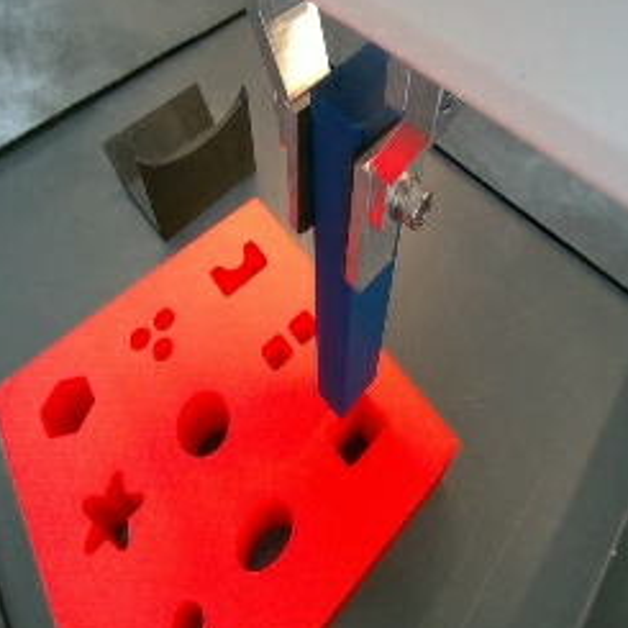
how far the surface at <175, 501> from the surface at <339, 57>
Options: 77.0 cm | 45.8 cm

45.8 cm

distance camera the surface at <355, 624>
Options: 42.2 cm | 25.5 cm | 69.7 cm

25.5 cm

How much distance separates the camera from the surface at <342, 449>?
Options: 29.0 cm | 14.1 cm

29.0 cm

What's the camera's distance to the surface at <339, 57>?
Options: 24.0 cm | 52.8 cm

52.8 cm

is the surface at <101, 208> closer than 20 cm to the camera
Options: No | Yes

No

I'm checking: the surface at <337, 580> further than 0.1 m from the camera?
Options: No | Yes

Yes

